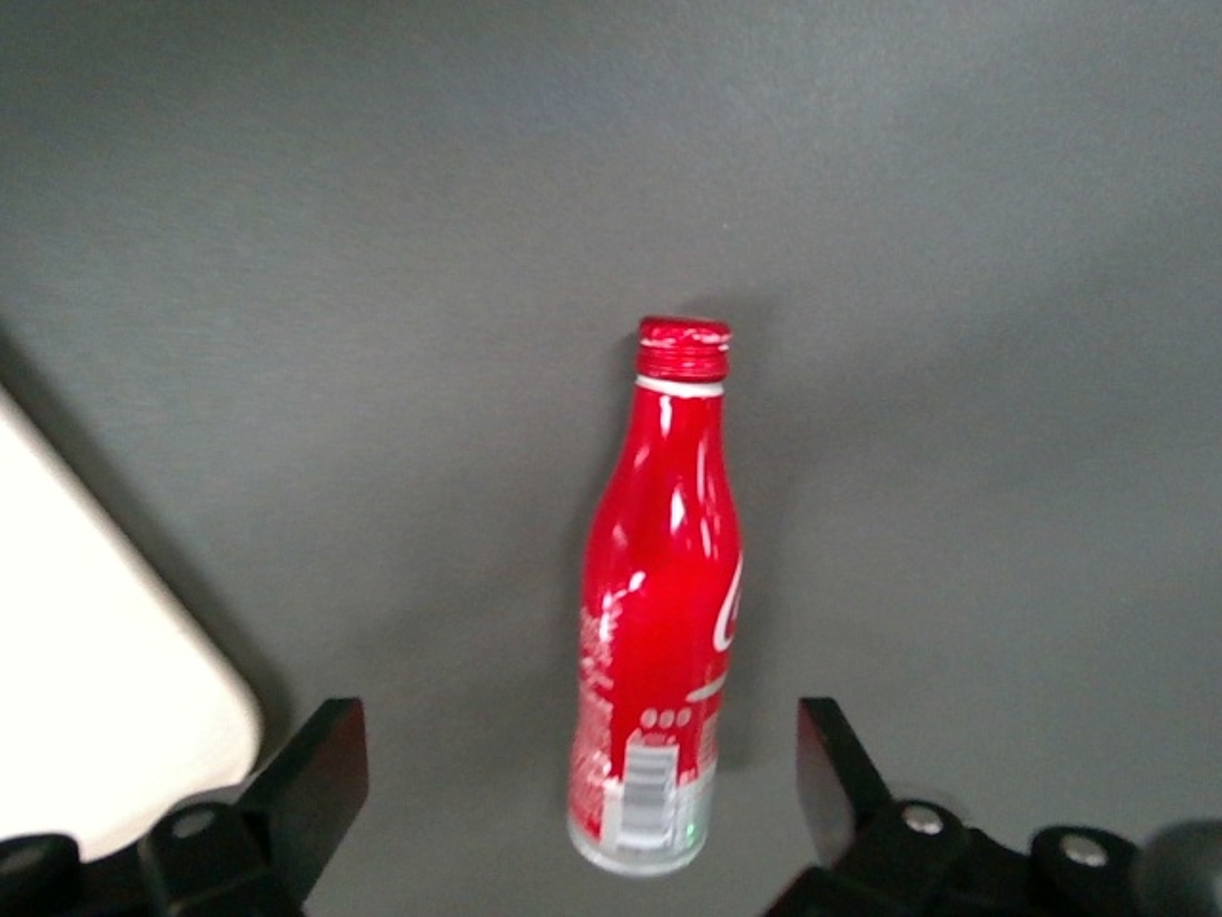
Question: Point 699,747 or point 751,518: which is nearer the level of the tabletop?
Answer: point 751,518

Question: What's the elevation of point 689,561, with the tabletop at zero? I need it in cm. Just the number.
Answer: 4.5

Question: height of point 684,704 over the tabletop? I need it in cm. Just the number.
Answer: 4.8

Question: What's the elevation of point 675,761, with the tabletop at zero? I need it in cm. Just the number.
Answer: 4.8

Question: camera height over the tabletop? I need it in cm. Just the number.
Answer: 24.9

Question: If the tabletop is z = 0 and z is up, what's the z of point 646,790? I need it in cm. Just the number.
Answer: 4.9

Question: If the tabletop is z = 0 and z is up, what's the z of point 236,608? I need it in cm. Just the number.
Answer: 0.0

